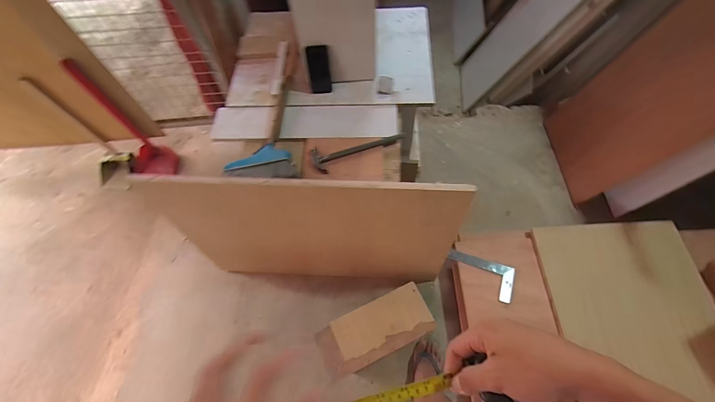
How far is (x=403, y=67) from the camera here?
125.3 centimetres

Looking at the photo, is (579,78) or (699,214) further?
(579,78)

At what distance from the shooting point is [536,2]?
6.680 ft

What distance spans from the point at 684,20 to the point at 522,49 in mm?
978

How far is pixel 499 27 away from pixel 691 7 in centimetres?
110.6

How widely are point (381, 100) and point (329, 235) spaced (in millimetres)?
533

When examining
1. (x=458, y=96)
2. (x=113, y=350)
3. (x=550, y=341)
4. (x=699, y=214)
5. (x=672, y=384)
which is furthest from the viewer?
(x=458, y=96)

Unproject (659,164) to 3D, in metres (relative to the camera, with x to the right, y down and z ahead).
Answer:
(1.213, -0.147, 1.318)

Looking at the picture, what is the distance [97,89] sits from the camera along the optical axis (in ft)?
4.724

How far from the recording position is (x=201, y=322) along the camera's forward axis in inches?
53.39

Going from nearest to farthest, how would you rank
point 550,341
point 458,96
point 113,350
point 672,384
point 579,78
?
point 550,341, point 672,384, point 113,350, point 579,78, point 458,96

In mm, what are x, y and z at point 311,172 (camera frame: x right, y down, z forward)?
(-144, -89, 1029)

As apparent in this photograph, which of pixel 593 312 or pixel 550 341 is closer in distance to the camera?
pixel 550 341

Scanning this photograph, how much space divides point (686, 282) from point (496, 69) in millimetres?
1698

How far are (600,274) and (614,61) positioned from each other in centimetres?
108.5

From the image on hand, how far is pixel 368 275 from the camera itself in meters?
1.329

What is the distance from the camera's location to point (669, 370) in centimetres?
106.6

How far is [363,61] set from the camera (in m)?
1.154

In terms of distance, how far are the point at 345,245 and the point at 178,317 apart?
784mm

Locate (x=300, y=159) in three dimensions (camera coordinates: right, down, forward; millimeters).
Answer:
(-192, -139, 1098)

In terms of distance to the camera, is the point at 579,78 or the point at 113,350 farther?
the point at 579,78

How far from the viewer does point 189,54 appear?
1600mm

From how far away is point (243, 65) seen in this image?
4.278 feet
